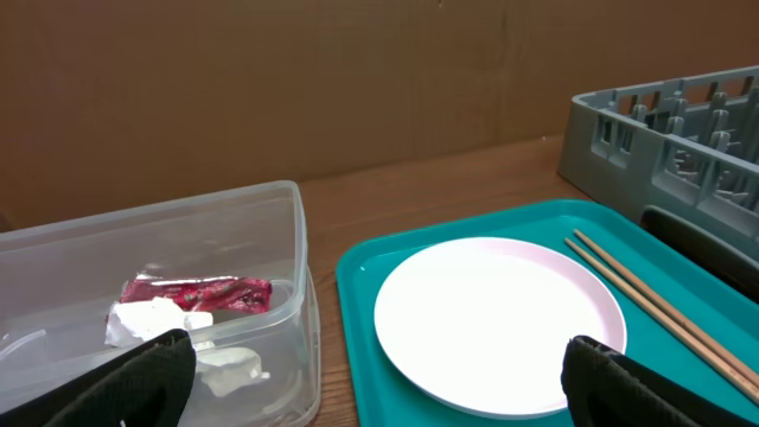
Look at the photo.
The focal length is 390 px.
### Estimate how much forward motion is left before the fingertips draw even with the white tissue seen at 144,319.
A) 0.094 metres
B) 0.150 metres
B

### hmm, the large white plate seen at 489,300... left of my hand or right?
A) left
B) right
B

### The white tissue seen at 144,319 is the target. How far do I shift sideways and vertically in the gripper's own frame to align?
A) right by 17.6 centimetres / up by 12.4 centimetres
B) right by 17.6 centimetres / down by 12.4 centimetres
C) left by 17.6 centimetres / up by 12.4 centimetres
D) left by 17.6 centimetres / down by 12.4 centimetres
D

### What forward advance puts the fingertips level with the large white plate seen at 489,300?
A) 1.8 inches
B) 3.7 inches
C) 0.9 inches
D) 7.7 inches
D

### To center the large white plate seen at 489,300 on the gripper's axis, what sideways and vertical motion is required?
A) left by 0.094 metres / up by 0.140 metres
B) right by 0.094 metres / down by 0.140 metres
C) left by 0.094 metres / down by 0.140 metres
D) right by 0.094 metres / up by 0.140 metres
B

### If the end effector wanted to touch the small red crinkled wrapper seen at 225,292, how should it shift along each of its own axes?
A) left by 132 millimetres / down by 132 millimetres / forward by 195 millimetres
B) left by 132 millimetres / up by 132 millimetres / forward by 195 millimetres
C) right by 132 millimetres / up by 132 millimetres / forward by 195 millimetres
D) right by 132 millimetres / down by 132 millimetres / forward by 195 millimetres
A

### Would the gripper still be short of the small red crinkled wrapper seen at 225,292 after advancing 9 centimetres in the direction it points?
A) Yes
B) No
A

